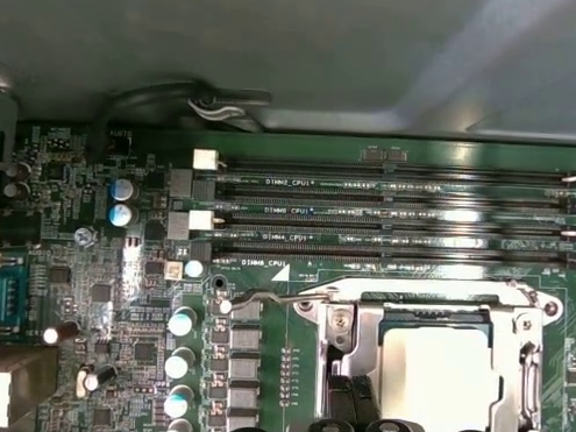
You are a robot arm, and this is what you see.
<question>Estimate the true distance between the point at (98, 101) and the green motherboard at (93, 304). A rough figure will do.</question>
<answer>~0.07 metres</answer>
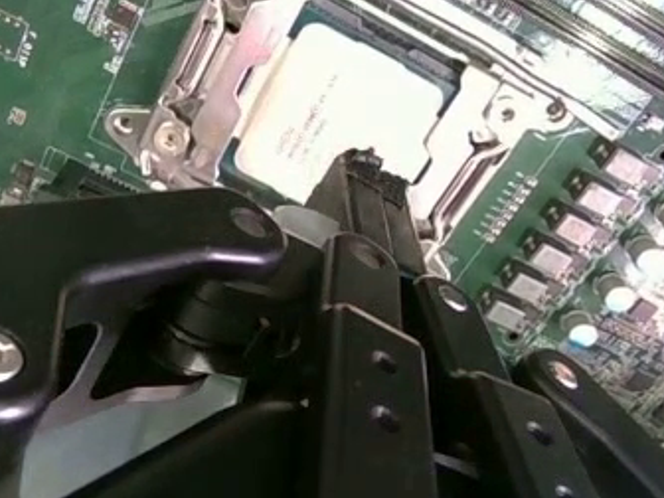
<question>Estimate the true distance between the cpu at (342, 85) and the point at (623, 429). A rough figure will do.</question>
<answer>~0.10 metres</answer>
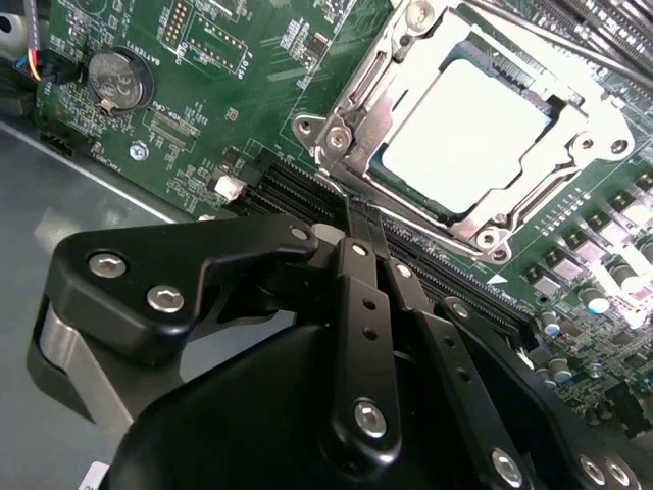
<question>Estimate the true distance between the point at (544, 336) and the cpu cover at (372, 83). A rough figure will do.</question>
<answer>~0.14 metres</answer>
